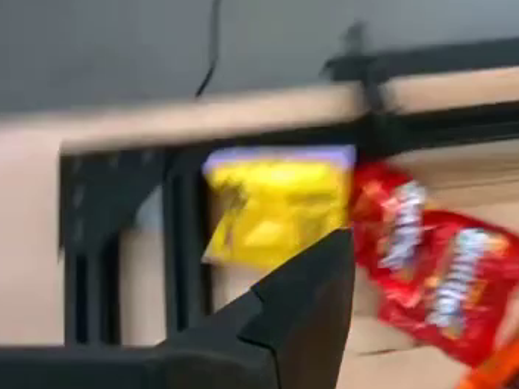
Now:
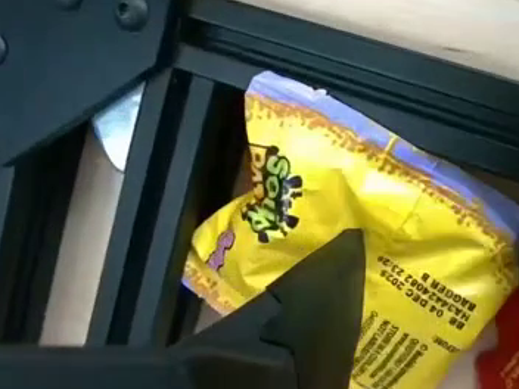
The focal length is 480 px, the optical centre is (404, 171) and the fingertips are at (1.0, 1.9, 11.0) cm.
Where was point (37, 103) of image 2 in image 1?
[106, 215]
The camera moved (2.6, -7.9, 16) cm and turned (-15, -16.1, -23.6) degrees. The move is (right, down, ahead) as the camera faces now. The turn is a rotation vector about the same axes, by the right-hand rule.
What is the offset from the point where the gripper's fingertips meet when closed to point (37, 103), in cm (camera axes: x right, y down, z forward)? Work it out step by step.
Match in image 1: (106, 215)
Lens distortion: small
With the camera's turn undone = (106, 215) rotated by (15, 16.1, 23.6) degrees = (290, 5)
Disparity in x = 290 − 37 = 253 px
Pixels from centre = 290 − 404 = -114 px
Depth = (focal length × move right − pixels from centre × move ahead) ÷ disparity = (480 × 2.6 − (-114) × 16) ÷ 253 = (1248 − (-1824)) ÷ 253 = 3072 ÷ 253 = 12.1 cm
Right of the camera = (x − centre x) × depth ÷ focal length = (37 − 404) × 12.1 ÷ 480 = -9.3 cm
Down from the camera = (y − centre y) × depth ÷ focal length = (103 − 171) × 12.1 ÷ 480 = -1.7 cm
Offset = (right, down, depth) − fingertips = (-9.3, -1.7, 12.1) − (1.0, 1.9, 11.0) = (-10.3, -3.6, 1.1) cm
If I closed now, would that point be between the fingertips? no
